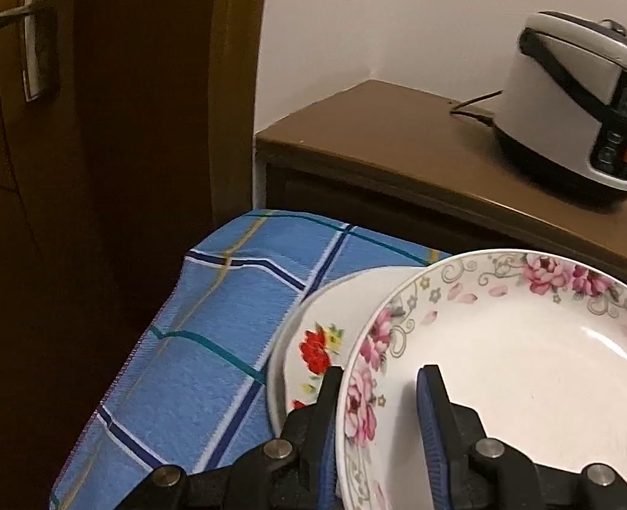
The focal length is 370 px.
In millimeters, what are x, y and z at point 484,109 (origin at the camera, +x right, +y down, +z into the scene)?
(292, -266, 577)

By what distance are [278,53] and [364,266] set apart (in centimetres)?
23.5

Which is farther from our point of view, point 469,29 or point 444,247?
point 469,29

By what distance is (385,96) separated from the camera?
1.828 feet

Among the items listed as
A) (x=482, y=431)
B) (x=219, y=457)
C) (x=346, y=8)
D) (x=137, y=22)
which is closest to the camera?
(x=482, y=431)

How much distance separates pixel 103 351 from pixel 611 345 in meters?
0.61

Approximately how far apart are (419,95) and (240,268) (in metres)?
0.50

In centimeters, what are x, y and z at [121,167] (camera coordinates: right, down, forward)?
(-21.6, -9.7, 36.7)

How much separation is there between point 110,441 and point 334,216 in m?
0.29

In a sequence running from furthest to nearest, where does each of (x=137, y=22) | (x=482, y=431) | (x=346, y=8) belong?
1. (x=346, y=8)
2. (x=137, y=22)
3. (x=482, y=431)

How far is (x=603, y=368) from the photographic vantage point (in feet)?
0.41

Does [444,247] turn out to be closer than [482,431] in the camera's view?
No

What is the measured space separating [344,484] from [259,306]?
174 mm

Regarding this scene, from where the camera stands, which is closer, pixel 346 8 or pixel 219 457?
pixel 219 457

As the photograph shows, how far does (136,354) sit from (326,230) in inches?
7.19

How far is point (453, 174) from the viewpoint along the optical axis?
1.127 ft

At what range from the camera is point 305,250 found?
291 millimetres

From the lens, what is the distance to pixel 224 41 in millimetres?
257

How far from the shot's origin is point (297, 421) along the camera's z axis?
0.296ft

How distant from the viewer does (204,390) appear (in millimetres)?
194

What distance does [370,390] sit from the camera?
112mm

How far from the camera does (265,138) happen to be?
36.9 centimetres

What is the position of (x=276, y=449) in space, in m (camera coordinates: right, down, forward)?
(-0.010, 0.044, 0.077)
